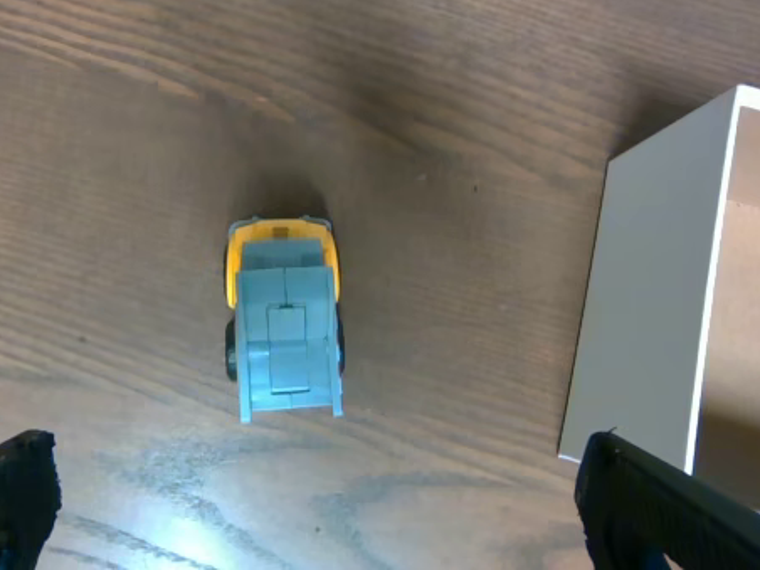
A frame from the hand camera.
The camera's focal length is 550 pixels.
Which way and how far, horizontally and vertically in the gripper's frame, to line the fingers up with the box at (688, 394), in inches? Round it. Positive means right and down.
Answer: 6, 3
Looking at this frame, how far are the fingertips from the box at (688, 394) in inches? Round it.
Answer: 8
